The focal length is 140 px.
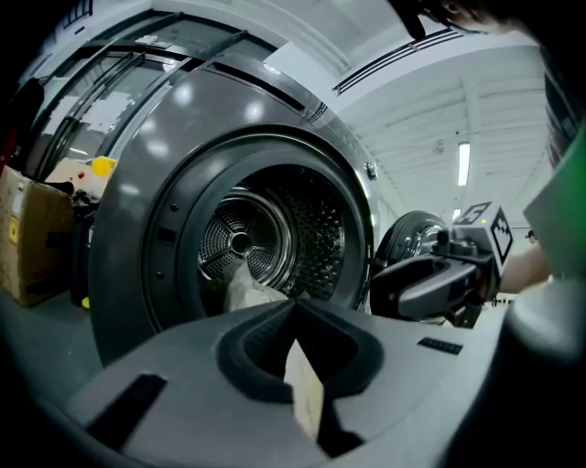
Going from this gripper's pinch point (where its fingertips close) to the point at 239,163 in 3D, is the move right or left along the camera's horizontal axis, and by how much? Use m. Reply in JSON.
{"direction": "left", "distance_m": 0.076}

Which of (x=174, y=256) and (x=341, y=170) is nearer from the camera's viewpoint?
(x=174, y=256)

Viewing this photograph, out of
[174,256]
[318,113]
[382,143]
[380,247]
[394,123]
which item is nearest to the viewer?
[174,256]

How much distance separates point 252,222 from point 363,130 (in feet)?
7.828

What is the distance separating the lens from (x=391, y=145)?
189.7cm

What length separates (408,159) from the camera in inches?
79.33

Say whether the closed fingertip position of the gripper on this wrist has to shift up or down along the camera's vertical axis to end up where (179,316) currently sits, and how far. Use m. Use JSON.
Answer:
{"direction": "down", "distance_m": 0.038}

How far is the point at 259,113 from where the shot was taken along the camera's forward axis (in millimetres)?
157

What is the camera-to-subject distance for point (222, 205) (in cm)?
56.3

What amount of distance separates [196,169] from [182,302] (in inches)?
5.64

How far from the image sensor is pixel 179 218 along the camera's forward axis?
4.59 inches

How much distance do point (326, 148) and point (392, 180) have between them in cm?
358.9

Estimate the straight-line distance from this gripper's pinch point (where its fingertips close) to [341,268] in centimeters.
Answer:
32.4

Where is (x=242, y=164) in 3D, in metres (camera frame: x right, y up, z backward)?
(-0.065, 0.085, -0.158)

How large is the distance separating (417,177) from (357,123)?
6.354 ft

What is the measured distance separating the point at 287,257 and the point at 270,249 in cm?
9.7

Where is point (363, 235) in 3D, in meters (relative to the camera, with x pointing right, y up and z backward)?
(0.185, -0.010, -0.350)

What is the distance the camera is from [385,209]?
323.2 centimetres

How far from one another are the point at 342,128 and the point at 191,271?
0.409m

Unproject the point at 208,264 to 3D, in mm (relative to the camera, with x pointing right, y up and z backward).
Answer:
(-364, -140, -522)

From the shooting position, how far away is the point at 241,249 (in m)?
0.607

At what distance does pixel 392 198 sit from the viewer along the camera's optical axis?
3.232 m

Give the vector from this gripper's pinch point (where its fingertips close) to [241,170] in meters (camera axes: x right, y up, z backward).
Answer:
(-0.074, 0.130, -0.047)

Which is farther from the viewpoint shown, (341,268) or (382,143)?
(382,143)

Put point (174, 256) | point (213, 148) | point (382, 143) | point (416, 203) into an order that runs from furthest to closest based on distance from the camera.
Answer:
point (416, 203), point (382, 143), point (213, 148), point (174, 256)

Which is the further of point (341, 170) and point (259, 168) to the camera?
point (341, 170)

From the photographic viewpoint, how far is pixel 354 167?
0.984ft
